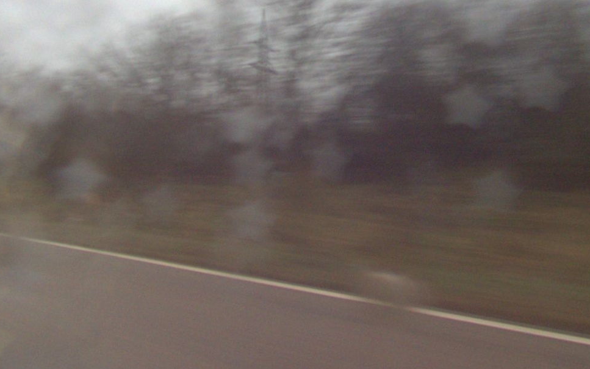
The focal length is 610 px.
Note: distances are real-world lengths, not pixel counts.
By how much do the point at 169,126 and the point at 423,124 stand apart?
287 inches

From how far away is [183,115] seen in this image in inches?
628

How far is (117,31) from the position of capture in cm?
1981

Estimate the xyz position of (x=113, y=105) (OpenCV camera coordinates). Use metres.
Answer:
(-5.50, -2.32, 18.28)

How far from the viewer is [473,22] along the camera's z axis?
11.8m

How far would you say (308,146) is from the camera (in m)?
12.8

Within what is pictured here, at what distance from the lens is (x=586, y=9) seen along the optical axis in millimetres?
9811

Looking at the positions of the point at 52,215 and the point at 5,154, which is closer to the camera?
the point at 52,215

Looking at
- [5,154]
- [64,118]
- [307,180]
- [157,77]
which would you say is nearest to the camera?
[307,180]

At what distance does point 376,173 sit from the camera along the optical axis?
1129 centimetres

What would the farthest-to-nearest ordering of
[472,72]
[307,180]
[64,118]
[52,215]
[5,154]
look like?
[5,154], [64,118], [52,215], [307,180], [472,72]

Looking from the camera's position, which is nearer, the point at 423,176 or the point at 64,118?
the point at 423,176

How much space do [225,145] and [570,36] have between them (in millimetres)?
7657

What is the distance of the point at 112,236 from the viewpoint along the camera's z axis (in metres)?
11.1

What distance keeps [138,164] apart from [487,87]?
9.77 m

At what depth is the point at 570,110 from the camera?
9531 millimetres

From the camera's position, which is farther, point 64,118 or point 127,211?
point 64,118

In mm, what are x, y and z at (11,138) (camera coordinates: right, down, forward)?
(-9665, -1538, 20591)

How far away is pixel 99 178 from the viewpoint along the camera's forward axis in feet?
56.0

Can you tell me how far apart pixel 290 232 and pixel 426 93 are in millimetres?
3764

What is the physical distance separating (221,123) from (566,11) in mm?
8108

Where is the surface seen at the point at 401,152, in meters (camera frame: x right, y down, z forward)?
(2.01, -0.60, 11.53)

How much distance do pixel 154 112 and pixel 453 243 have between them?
10.1 m
